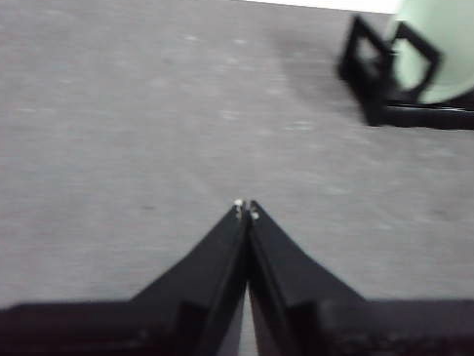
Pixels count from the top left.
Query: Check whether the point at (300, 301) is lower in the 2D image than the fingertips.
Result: Yes
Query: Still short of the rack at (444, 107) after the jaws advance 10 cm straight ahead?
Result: Yes
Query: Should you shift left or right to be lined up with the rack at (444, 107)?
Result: Right
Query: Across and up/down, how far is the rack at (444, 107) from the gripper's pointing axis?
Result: Right 20.4 cm and down 7.1 cm
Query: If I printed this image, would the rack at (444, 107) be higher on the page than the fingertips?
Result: Yes
